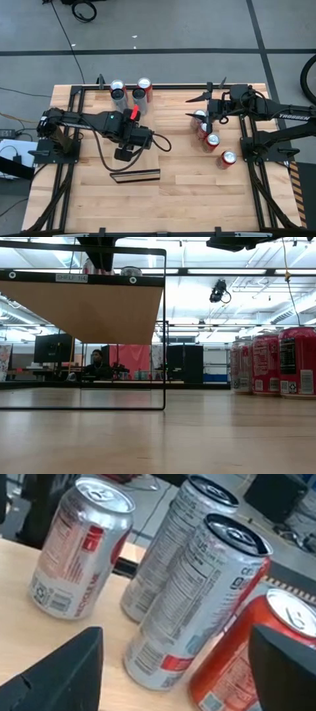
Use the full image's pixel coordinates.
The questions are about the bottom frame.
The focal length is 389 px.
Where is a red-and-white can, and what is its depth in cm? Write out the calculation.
Location: (78, 551)
Opposite edges: (52, 615), (109, 482)
Apparent size = √((109 - 52)² + (615 - 482)²) = 145 px
Physical size ≈ 13.5 cm
Distance from the camera = focal length × physical size / apparent size = 389 × 13.5 / 145 = 36.2 cm
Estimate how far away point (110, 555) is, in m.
0.344
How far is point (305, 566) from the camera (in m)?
3.697
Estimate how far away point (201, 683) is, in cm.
34.7
